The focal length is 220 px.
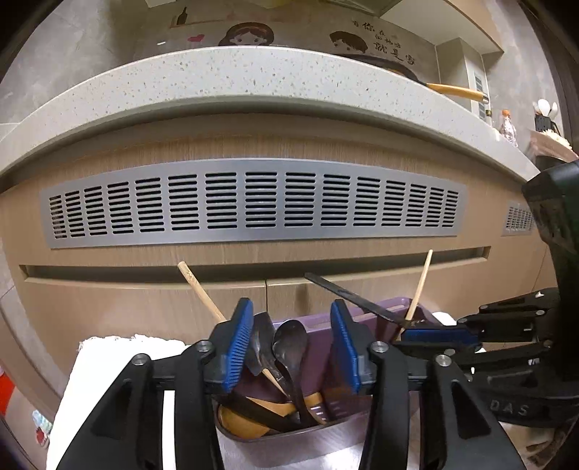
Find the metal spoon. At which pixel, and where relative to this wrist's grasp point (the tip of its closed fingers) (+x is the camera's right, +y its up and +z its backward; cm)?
(290, 347), offset (0.0, -3.9, -1.6)

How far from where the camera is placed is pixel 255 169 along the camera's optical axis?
0.642ft

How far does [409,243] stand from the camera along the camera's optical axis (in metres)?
0.261

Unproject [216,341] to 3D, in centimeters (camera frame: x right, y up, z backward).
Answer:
(-3.0, -4.0, -8.1)

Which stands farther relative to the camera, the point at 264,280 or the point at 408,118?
the point at 264,280

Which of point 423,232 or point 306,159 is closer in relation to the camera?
point 306,159

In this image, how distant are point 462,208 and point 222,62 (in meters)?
0.358

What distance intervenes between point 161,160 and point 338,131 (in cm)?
17.4

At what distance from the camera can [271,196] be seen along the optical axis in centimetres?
20.8

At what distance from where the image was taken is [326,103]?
0.551ft

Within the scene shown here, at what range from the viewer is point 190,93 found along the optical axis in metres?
0.139

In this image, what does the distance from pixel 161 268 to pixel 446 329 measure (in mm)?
275

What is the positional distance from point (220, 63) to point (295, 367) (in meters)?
0.250

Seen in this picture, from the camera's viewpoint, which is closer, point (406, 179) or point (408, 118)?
point (408, 118)

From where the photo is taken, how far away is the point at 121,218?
0.181 meters

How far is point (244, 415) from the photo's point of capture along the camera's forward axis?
0.096 meters

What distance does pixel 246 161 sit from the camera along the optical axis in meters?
0.191

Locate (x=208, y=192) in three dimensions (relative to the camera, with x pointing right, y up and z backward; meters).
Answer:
(-0.076, 0.048, -0.194)
